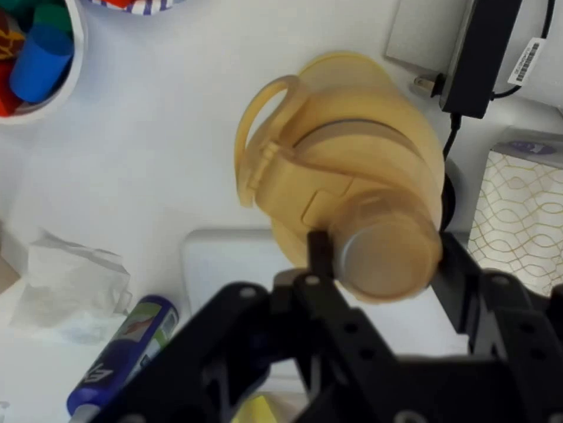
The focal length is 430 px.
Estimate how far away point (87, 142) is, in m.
0.424
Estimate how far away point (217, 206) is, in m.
0.439
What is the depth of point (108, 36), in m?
0.383
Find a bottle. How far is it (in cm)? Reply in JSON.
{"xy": [340, 159], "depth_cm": 16.2}
